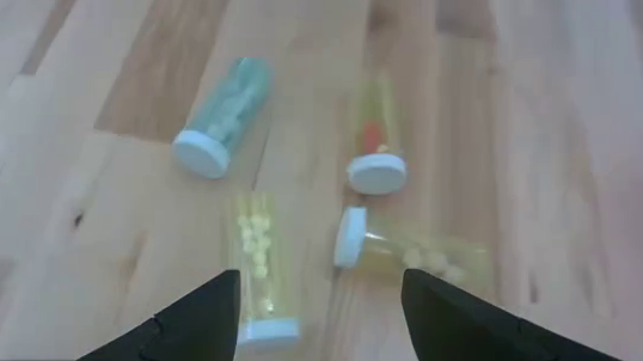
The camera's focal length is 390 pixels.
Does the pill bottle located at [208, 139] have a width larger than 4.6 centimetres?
no
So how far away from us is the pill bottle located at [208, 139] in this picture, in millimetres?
about 172 millimetres
